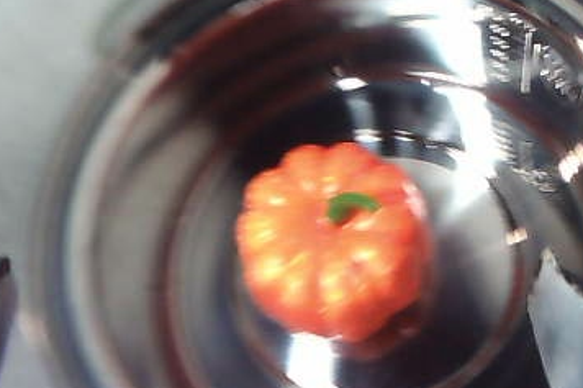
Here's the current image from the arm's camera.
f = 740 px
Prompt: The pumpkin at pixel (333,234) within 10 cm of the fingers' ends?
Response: No

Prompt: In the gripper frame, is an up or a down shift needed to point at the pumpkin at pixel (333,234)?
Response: Down

